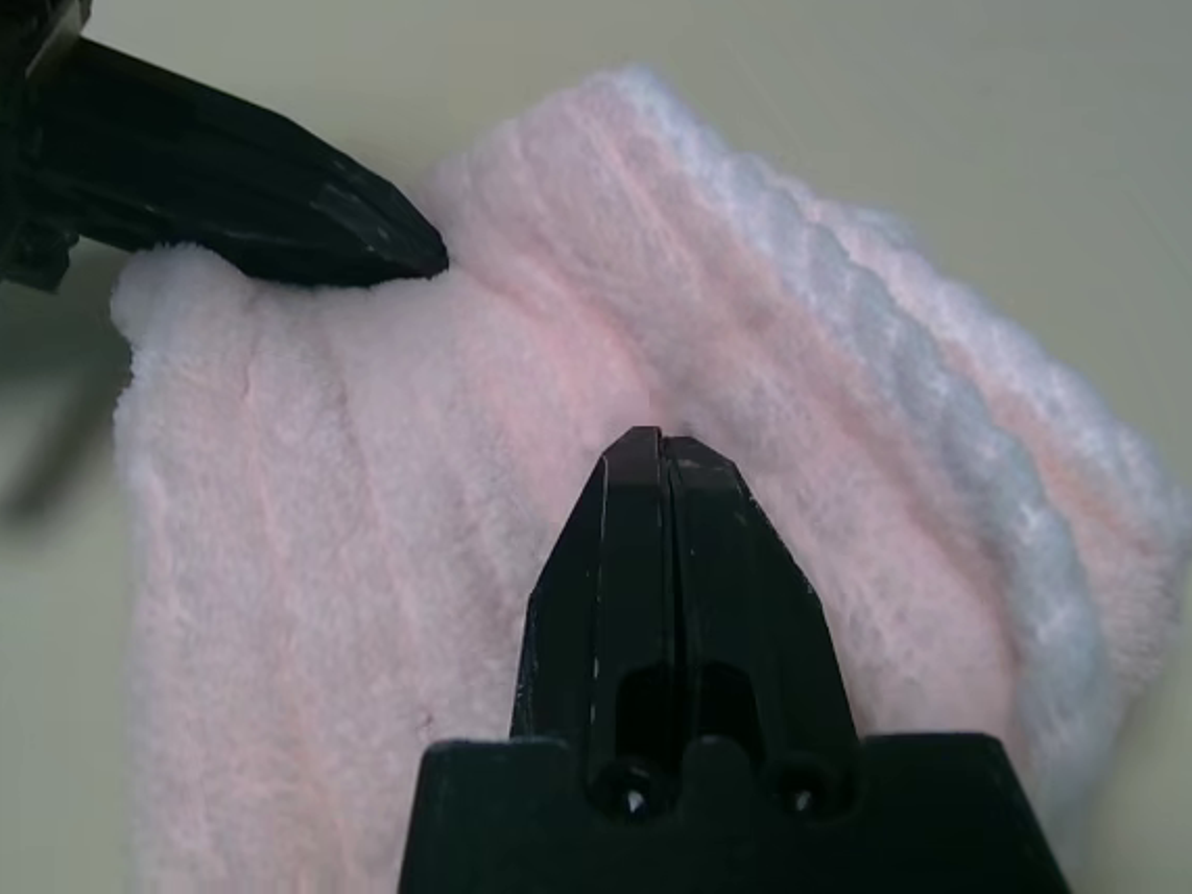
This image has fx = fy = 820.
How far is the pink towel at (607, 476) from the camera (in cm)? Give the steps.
Physical span ≈ 15.7 cm
Opposite edges: (133, 498), (1151, 452)
Span in the image = sqrt((1151 - 133)^2 + (498 - 452)^2) = 1019 px
Depth = focal length * physical span / span in the image = 820 * 15.7 / 1019 = 12.6 cm
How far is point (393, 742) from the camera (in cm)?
11.5
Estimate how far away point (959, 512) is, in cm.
11.3
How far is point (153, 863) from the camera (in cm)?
10.6
